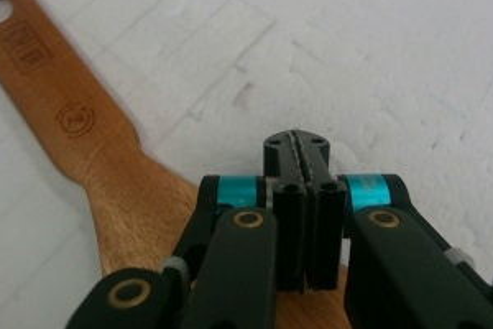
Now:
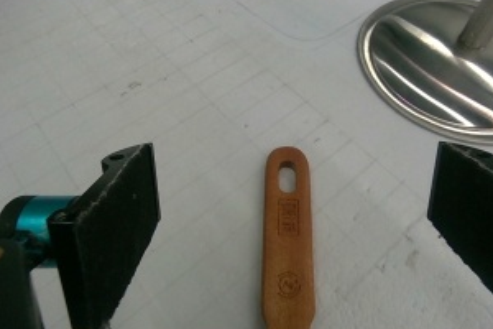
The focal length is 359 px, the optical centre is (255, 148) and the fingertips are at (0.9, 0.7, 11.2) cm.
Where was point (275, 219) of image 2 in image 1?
[7, 61]
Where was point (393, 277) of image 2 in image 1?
[214, 125]
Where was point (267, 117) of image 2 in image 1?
out of view
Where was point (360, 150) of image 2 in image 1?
out of view
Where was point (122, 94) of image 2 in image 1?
out of view
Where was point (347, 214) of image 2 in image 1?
[148, 50]
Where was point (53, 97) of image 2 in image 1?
out of view
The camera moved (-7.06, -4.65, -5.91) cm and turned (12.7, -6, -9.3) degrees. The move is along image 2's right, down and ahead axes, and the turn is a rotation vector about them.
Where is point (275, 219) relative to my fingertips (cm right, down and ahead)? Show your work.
Match in image 1: (7, 61)
Lens distortion: small
Corrected for the turn = (7, 61) rotated by (-12.7, 6, 9.3) degrees = (76, 113)
Parallax in x = 76 − 275 = -199 px
Pixels from centre = 76 − 255 = -179 px
Depth = (focal length × move right − pixels from centre × move ahead) ÷ parallax = (359 × (-7.06) − (-179) × (-5.91)) ÷ (-199) = (-2534.54 − 1057.89) ÷ (-199) = -3592.43 ÷ (-199) = 18.1 cm
Right of the camera = (x − centre x) × depth ÷ focal length = (275 − 255) × 18.1 ÷ 359 = 1.0 cm
Down from the camera = (y − centre y) × depth ÷ focal length = (219 − 148) × 18.1 ÷ 359 = 3.6 cm
Offset = (right, down, depth) − fingertips = (1.0, 3.6, 18.1) − (0.9, 0.7, 11.2) = (0.1, 2.9, 6.9) cm
Would closing now pinch that exact spot? no
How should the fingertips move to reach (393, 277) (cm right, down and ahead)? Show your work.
Match in image 1: (214, 125)
Lens distortion: small
Corrected for the turn = (214, 125) rotated by (-12.7, 6, 9.3) degrees = (249, 201)
Parallax in x = 249 − 393 = -144 px
Pixels from centre = 249 − 255 = -6 px
Depth = (focal length × move right − pixels from centre × move ahead) ÷ parallax = (359 × (-7.06) − (-6) × (-5.91)) ÷ (-144) = (-2534.54 − 35.46) ÷ (-144) = -2570 ÷ (-144) = 17.8 cm
Right of the camera = (x − centre x) × depth ÷ focal length = (393 − 255) × 17.8 ÷ 359 = 6.8 cm
Down from the camera = (y − centre y) × depth ÷ focal length = (277 − 148) × 17.8 ÷ 359 = 6.4 cm
Offset = (right, down, depth) − fingertips = (6.8, 6.4, 17.8) − (0.9, 0.7, 11.2) = (5.9, 5.7, 6.6) cm
Would closing now pinch that exact spot? no
